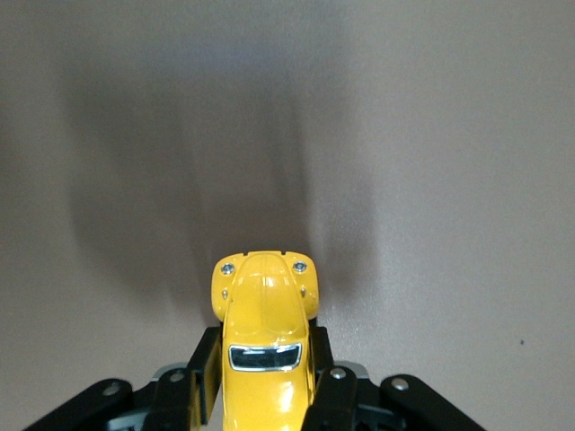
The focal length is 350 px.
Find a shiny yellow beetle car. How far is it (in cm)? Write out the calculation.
Position in the image: (264, 291)
Opposite edges: (223, 341), (308, 341)
Size in the image = 308 - 223 = 85 px
True size ≈ 3.3 cm
Distance = focal length · true size / size in the image = 350 · 3.3 / 85 = 13.6 cm
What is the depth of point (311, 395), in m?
0.136
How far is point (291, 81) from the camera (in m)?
0.151
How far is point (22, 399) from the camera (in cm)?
17.2
